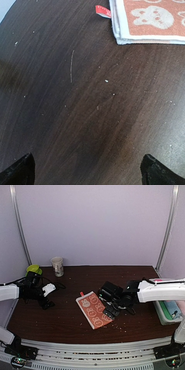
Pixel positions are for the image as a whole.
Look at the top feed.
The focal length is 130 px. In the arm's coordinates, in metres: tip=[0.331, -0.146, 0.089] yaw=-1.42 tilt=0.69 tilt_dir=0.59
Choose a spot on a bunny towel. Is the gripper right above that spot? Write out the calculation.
Bunny towel: pixel (160, 19)
Where the gripper would land: (107, 145)
Offset right in the picture ≈ 0.095 m
Offset up in the picture ≈ 0.177 m
Picture right, in the arm's axes = (cos(yaw), sin(yaw)) = (cos(-1.42), sin(-1.42)) = (0.150, -0.989)
Picture up, in the arm's axes = (-sin(yaw), cos(yaw)) = (0.989, 0.150)
Move = offset right * picture right + offset up * picture up = 0.095 * (0.150, -0.989) + 0.177 * (0.989, 0.150) = (0.189, -0.067) m
New position = tip + move = (0.331, -0.146) + (0.189, -0.067) = (0.520, -0.213) m
Distance to move = sqrt(0.189^2 + (-0.067)^2) = 0.201 m
Lined up (within 0.02 m)? 0.201 >= 0.02, so no
